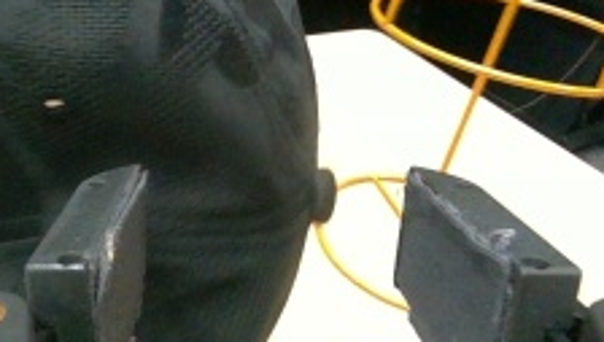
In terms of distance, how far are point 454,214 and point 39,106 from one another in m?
0.08

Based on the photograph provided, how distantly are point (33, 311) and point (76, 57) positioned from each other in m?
0.07

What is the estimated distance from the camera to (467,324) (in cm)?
8.5

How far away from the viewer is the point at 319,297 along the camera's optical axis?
16.13 inches

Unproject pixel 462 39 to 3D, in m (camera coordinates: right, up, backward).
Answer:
(0.448, 0.377, -1.771)

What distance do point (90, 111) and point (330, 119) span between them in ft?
1.65

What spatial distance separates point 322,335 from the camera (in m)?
0.38

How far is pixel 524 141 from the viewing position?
65.4cm

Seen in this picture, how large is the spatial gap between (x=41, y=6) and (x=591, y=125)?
203.0 cm

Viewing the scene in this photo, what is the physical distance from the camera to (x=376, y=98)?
0.67 meters

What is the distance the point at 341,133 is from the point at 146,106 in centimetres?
47.8

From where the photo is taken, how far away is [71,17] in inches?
4.55

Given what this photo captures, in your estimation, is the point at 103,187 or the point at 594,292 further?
the point at 594,292

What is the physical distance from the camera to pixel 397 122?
0.64 metres

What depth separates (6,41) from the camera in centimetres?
11.1

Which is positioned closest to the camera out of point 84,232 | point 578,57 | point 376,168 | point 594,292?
point 84,232

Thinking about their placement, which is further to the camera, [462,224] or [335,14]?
[335,14]

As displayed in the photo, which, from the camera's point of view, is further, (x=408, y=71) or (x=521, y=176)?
(x=408, y=71)

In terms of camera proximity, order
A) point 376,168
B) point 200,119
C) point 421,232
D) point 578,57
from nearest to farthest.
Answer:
point 421,232 → point 200,119 → point 376,168 → point 578,57

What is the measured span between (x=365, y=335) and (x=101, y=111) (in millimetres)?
306

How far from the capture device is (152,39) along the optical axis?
0.402 feet

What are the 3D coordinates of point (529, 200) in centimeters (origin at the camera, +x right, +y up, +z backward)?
(20.2, -2.7, -56.2)

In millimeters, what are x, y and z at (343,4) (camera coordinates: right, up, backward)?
(107, 455, -1643)
